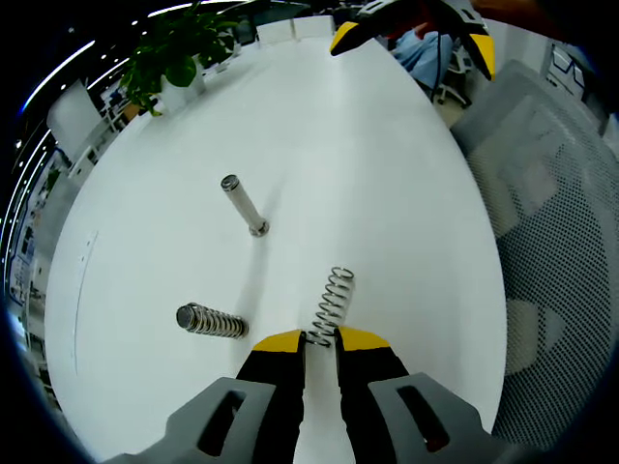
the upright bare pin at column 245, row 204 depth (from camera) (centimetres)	13
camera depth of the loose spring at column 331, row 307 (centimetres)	13
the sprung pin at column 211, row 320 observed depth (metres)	0.09
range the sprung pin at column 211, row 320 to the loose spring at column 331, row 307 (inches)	3
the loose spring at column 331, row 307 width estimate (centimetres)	2
